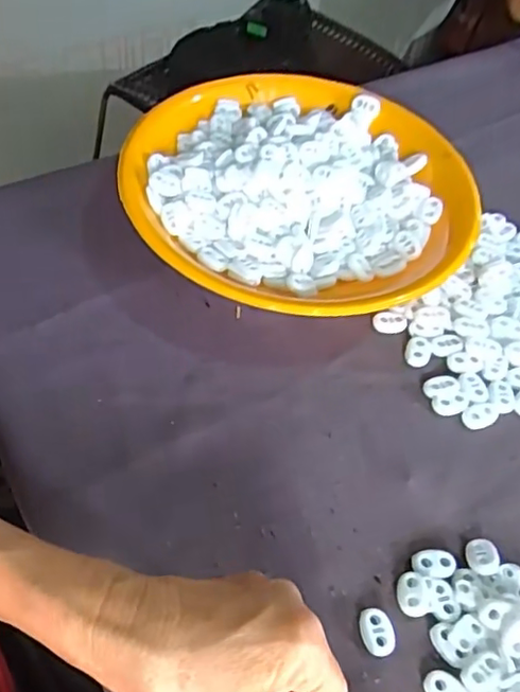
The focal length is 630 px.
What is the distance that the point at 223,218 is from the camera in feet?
1.465

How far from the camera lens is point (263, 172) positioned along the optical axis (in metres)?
0.465

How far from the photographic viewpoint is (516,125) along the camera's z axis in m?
0.625

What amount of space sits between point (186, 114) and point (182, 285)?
160mm

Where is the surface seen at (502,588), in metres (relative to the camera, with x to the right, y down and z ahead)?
(0.122, 0.124, 0.324)

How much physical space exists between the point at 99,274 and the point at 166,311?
0.054 meters

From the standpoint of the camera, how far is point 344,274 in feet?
1.466

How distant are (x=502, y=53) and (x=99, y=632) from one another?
68.8cm

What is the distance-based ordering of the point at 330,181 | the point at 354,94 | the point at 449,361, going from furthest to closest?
the point at 354,94 > the point at 330,181 > the point at 449,361

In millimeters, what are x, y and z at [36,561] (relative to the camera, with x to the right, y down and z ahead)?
(-88, 85, 232)

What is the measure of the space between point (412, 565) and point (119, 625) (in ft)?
0.563

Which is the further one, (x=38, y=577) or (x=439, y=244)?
(x=439, y=244)

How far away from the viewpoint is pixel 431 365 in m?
0.423

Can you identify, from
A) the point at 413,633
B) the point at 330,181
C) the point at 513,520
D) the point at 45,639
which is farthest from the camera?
the point at 330,181

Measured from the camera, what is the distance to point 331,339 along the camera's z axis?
0.432 meters

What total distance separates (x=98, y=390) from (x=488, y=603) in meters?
0.239

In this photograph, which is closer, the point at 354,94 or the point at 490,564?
the point at 490,564

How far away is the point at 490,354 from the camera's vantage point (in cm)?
42.8

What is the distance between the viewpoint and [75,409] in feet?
1.172

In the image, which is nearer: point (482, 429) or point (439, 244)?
point (482, 429)

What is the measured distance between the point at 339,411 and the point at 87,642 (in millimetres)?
220

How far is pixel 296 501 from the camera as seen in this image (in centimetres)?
34.7

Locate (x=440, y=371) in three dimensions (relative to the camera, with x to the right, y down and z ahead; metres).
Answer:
(0.112, 0.018, 0.419)
